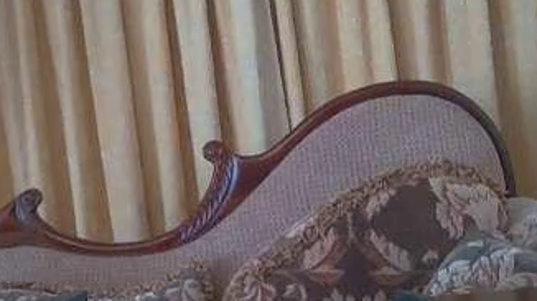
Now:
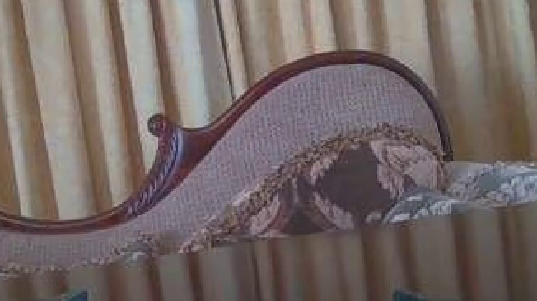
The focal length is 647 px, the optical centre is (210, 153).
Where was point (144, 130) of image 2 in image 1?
[199, 156]
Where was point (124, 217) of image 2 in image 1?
[177, 243]
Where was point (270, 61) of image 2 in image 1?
[329, 88]
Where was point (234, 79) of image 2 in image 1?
[291, 106]
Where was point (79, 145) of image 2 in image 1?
[135, 165]
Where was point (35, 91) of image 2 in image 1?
[94, 111]
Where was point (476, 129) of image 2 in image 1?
out of view
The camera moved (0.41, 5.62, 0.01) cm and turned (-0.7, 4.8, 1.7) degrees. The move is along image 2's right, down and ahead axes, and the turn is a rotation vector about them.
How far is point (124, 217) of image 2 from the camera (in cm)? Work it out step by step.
Match in image 1: (177, 243)
Lens distortion: small
Corrected for the turn = (177, 243) rotated by (0.7, -4.8, -1.7) degrees = (125, 237)
Shift in y = 237 - 217 = 20 px
Pixels from centre = 237 - 153 = 84 px
Depth = (focal length * move down - pixels from centre * move ahead) / shift = (647 * 5.62 - 84 * 0.01) / 20 = (3636.14 - 0.84) / 20 = 3635.3 / 20 = 181.8 cm
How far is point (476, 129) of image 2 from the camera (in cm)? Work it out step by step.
Match in image 1: out of view, so can't triangulate
Depth by eye ~ 236.5 cm
